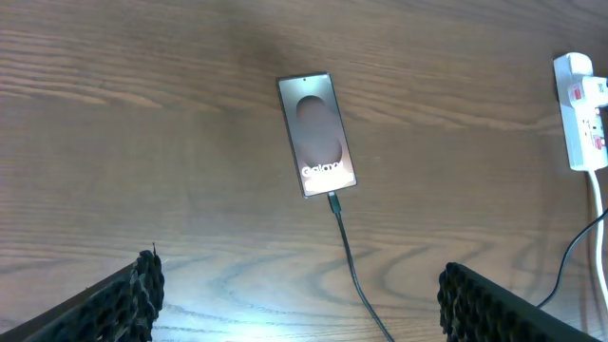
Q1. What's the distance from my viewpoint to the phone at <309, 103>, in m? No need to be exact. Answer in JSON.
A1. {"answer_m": 0.42}

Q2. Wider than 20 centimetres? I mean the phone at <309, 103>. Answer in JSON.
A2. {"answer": false}

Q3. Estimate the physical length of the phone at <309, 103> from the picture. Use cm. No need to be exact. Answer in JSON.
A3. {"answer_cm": 16}

